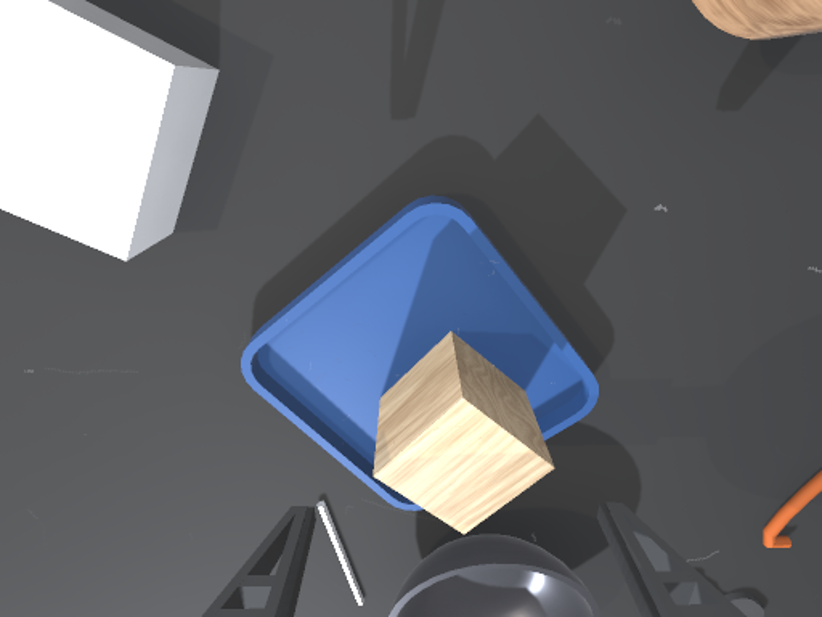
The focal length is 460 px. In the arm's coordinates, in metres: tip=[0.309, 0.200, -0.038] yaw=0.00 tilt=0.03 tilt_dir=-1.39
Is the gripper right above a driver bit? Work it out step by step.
Driver bit: pixel (341, 551)
Going straight down, the gripper lands at: (451, 466)
Error right in the image ≈ -0.044 m
Error up in the image ≈ -0.087 m
Image right, in the arm's axes = (cos(yaw), sin(yaw)) = (cos(0.00), sin(0.00)) = (1.000, 0.000)
Image up, in the arm's axes = (-sin(yaw), cos(yaw)) = (0.000, 1.000)
Move = error right × image right + error up × image up = -0.044 × (1.000, 0.000) + (-0.087) × (0.000, 1.000) = (-0.044, -0.087) m
New position = tip + move = (0.309, 0.200) + (-0.044, -0.087) = (0.265, 0.113) m
Length of the move = √((-0.044)² + (-0.087)²) = 0.097 m
Lined up (within 0.02 m)? 0.097 ≥ 0.02, so no
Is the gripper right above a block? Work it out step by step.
Block: pixel (458, 436)
Going straight down, the gripper lands at: (451, 466)
Error right in the image ≈ 0.001 m
Error up in the image ≈ 0.012 m
Image right, in the arm's axes = (cos(yaw), sin(yaw)) = (cos(0.00), sin(0.00)) = (1.000, 0.000)
Image up, in the arm's axes = (-sin(yaw), cos(yaw)) = (0.000, 1.000)
Move = error right × image right + error up × image up = 0.001 × (1.000, 0.000) + 0.012 × (0.000, 1.000) = (0.001, 0.012) m
New position = tip + move = (0.309, 0.200) + (0.001, 0.012) = (0.310, 0.212) m
Length of the move = √(0.001² + 0.012²) = 0.012 m
Lined up (within 0.02 m)? 0.012 < 0.02, so yes
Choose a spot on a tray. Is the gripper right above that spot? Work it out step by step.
Tray: pixel (402, 326)
Going straight down, the gripper lands at: (451, 466)
Error right in the image ≈ -0.014 m
Error up in the image ≈ 0.026 m
Image right, in the arm's axes = (cos(yaw), sin(yaw)) = (cos(0.00), sin(0.00)) = (1.000, 0.000)
Image up, in the arm's axes = (-sin(yaw), cos(yaw)) = (0.000, 1.000)
Move = error right × image right + error up × image up = -0.014 × (1.000, 0.000) + 0.026 × (0.000, 1.000) = (-0.014, 0.026) m
New position = tip + move = (0.309, 0.200) + (-0.014, 0.026) = (0.295, 0.226) m
Length of the move = √((-0.014)² + 0.026²) = 0.030 m
Lined up (within 0.02 m)? 0.030 ≥ 0.02, so no
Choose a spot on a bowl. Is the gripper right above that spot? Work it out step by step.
Bowl: pixel (493, 585)
Going straight down, the gripper lands at: (451, 466)
Error right in the image ≈ 0.025 m
Error up in the image ≈ -0.110 m
Image right, in the arm's axes = (cos(yaw), sin(yaw)) = (cos(0.00), sin(0.00)) = (1.000, 0.000)
Image up, in the arm's axes = (-sin(yaw), cos(yaw)) = (0.000, 1.000)
Move = error right × image right + error up × image up = 0.025 × (1.000, 0.000) + (-0.110) × (0.000, 1.000) = (0.025, -0.110) m
New position = tip + move = (0.309, 0.200) + (0.025, -0.110) = (0.334, 0.090) m
Length of the move = √(0.025² + (-0.110)²) = 0.113 m
Lined up (within 0.02 m)? 0.113 ≥ 0.02, so no
